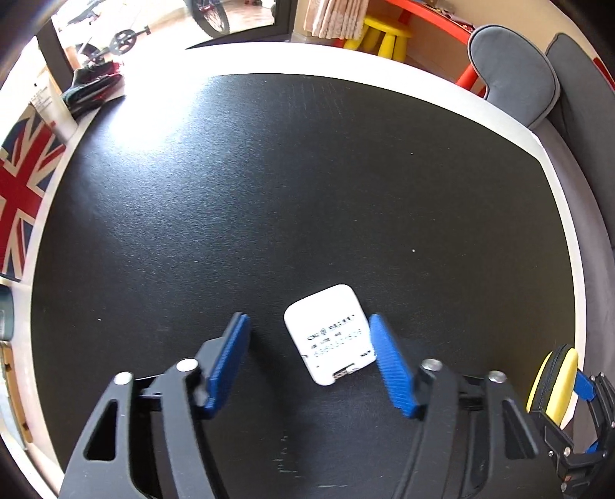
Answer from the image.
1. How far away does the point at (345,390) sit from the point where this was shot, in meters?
Maybe 0.12m.
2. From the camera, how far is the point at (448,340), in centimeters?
Looks like 13cm.
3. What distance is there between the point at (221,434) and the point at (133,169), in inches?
It's about 8in.
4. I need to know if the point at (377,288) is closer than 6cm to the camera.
No
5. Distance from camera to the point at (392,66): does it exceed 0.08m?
Yes
